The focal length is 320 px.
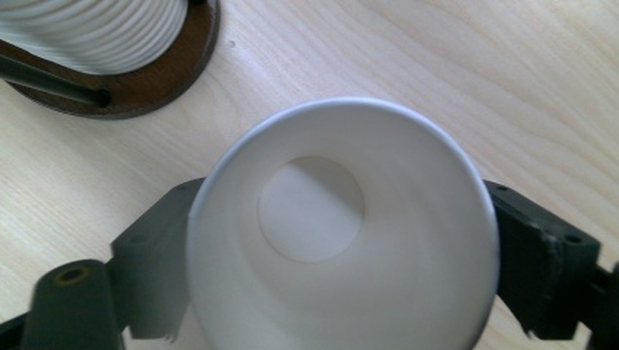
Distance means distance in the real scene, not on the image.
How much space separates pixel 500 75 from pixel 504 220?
132 mm

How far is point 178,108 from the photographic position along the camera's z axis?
0.156 meters

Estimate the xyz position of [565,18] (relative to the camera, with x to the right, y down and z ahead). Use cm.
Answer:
(14.3, -8.7, 17.5)

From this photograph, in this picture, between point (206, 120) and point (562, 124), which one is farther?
point (562, 124)

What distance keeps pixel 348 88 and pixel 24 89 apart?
14.8 centimetres

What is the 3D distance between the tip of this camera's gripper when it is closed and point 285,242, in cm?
5.9

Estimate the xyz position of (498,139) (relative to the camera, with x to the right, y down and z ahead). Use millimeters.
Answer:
(105, -19, 174)

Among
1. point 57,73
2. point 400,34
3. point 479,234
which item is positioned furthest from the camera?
point 400,34

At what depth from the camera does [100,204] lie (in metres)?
0.153

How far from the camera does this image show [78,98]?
0.124 meters

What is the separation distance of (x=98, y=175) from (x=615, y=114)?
281 millimetres

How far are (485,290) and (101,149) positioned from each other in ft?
0.548

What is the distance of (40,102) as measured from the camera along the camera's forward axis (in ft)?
0.459

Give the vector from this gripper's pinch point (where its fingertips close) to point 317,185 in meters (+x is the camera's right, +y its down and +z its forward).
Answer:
(-0.005, -0.001, 0.049)

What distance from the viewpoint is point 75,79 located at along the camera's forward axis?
140 millimetres

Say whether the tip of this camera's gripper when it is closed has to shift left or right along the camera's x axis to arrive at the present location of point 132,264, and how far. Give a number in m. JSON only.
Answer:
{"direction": "left", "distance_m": 0.042}

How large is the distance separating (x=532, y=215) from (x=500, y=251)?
0.011 m

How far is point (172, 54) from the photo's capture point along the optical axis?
14.4cm

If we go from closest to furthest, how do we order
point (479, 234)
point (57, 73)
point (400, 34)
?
point (479, 234), point (57, 73), point (400, 34)

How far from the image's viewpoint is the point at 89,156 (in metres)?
0.152

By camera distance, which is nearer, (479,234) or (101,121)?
(479,234)

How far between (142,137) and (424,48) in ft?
0.496

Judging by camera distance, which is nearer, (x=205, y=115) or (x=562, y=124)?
(x=205, y=115)

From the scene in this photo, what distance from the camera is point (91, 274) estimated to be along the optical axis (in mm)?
58

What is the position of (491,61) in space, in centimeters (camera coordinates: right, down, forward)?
(9.9, -6.1, 17.2)

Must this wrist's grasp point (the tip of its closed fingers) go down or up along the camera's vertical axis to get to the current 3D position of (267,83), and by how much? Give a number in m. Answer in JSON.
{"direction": "up", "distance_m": 0.052}

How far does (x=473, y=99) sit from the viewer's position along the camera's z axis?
17.2cm
